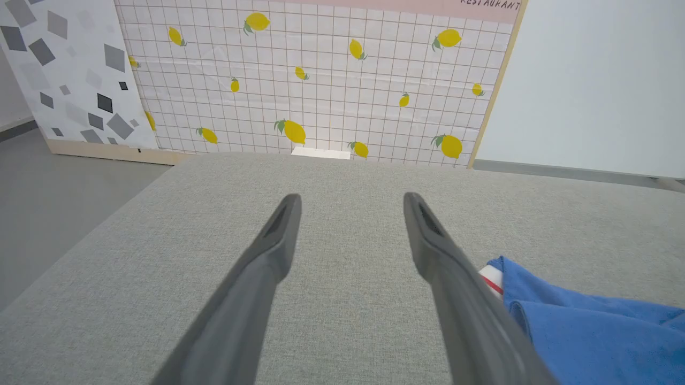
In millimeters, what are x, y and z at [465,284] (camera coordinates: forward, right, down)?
(68, 33, 27)

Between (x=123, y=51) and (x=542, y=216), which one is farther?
(x=123, y=51)

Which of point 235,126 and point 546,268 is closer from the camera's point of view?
point 546,268

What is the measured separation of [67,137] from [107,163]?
17.1 cm

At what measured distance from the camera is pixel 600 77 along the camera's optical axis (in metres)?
0.851

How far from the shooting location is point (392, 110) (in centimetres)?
86.1

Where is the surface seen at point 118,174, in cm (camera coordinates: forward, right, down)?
(99.0, -86.4, -3.4)

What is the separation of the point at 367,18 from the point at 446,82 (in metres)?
0.299

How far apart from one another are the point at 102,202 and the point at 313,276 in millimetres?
976

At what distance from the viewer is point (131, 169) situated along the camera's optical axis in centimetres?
101.9

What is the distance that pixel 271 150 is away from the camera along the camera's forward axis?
3.183ft

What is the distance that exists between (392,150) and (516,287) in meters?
0.737

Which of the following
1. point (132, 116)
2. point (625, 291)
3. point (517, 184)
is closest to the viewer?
point (625, 291)

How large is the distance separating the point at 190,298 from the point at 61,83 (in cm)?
114.5

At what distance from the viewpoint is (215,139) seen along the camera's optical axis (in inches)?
37.86

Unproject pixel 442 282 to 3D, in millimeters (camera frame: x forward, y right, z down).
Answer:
(74, 28, 28)

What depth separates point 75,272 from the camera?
253 millimetres

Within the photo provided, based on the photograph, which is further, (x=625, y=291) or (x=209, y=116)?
(x=209, y=116)

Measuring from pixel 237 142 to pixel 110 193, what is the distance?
46.9 cm

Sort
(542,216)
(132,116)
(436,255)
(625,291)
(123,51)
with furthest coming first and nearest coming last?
(132,116) → (123,51) → (542,216) → (625,291) → (436,255)

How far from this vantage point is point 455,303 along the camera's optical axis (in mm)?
66

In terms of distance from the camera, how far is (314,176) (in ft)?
1.333

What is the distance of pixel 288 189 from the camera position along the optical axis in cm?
37.3
